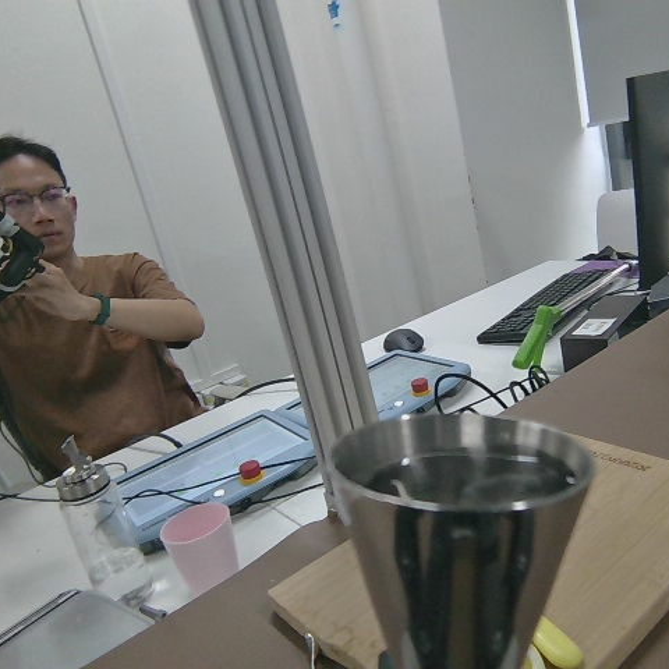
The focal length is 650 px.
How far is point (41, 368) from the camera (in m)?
1.37
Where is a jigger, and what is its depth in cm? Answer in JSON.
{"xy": [459, 544], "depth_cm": 9.4}
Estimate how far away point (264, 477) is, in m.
0.89
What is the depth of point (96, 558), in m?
0.70
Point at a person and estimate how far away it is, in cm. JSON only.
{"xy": [64, 350], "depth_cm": 138.9}
